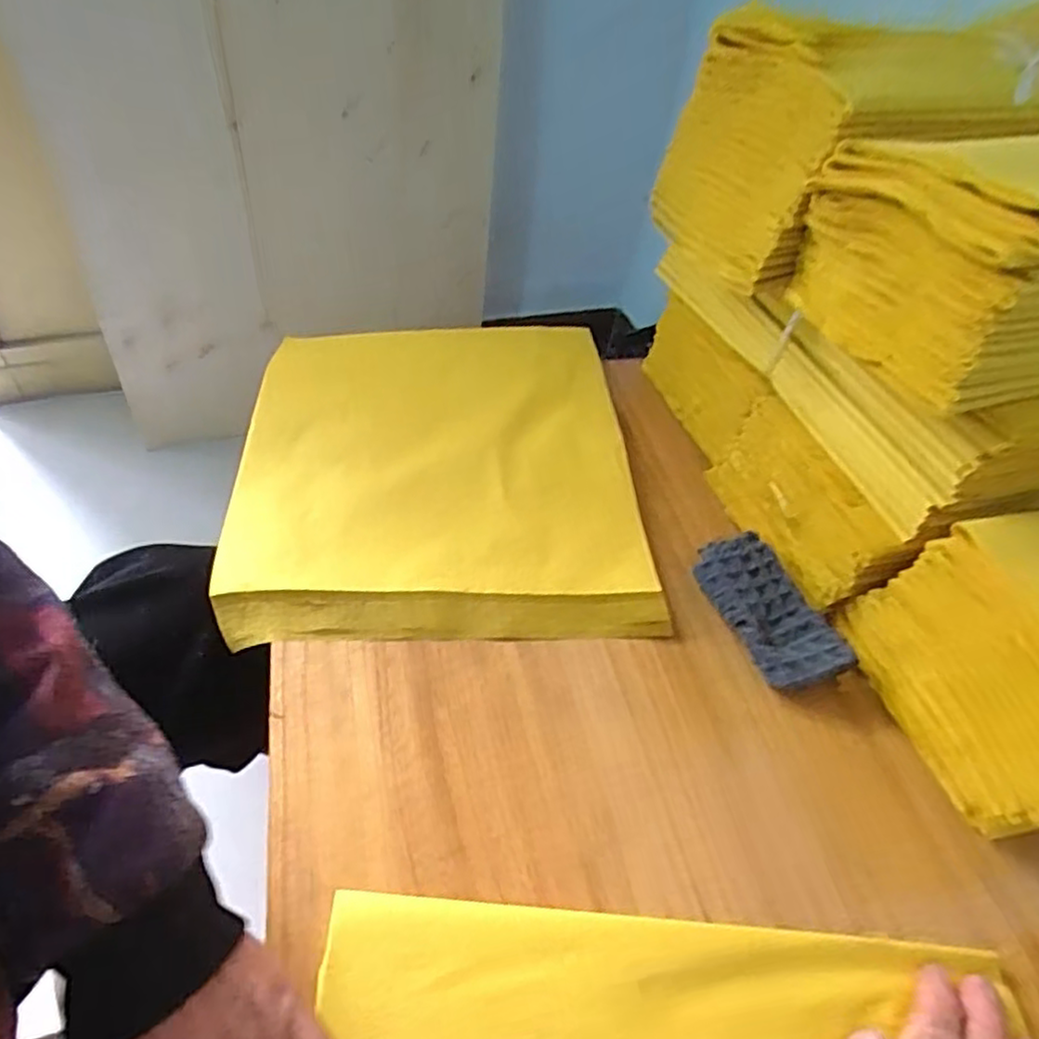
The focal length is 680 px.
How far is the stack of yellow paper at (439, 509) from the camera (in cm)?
54.5
